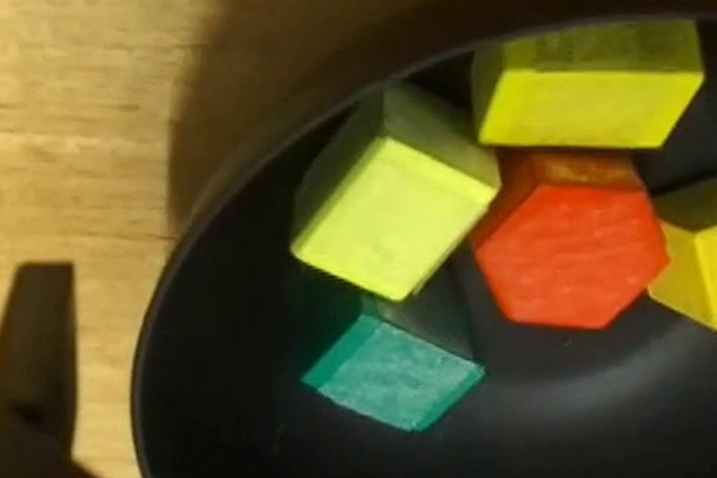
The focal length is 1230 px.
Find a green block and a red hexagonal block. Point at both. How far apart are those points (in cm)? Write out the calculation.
Green block: pixel (389, 352), depth ≈ 26.1 cm
Red hexagonal block: pixel (569, 234), depth ≈ 24.1 cm
Offset across the image ≈ 4.1 cm
Depth offset = 26.1 - 24.1 = 2.0 cm
Straight-line distance = √(offset across the image² + depth offset²) = √(4.1² + 2.0²) = 4.6 cm
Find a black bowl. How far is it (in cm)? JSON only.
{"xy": [584, 473], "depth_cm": 29.4}
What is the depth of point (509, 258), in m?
0.245
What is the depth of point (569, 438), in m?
0.296
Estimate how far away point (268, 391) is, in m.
0.277
